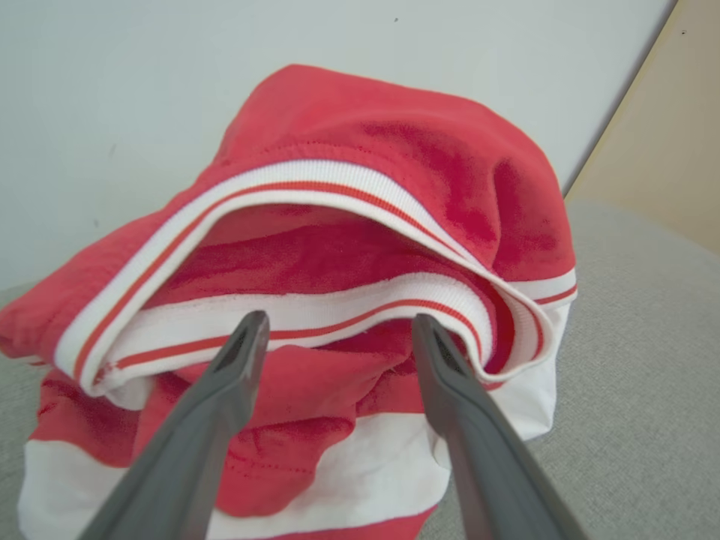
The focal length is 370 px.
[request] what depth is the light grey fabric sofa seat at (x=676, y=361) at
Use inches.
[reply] The estimated depth of the light grey fabric sofa seat at (x=676, y=361) from the camera is 9.4 in.
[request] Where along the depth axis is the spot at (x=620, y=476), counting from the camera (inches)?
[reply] Looking through the camera, the spot at (x=620, y=476) is about 6.5 in away.
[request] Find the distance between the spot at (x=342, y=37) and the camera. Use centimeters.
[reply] From the lens, the spot at (x=342, y=37) is about 48.3 cm away.
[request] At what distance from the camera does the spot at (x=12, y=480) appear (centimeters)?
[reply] The distance between the lens and the spot at (x=12, y=480) is 12.9 cm.
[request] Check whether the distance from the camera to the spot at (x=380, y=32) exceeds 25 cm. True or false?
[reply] True
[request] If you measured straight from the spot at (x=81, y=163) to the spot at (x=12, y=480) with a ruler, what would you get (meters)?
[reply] The actual distance between the spot at (x=81, y=163) and the spot at (x=12, y=480) is close to 0.379 m.
